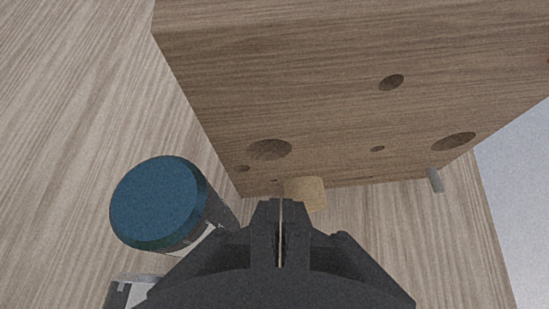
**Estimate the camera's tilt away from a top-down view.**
About 26°

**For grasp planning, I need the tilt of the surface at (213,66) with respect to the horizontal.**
About 90°

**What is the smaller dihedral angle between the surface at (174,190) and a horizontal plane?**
About 0°

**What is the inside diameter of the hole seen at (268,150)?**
About 3.3 cm

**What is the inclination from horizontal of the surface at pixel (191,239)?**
About 90°

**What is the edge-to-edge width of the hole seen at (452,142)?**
About 3.0 cm

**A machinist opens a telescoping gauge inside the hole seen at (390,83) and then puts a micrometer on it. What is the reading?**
About 1.2 cm

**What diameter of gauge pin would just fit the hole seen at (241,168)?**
About 1.4 cm

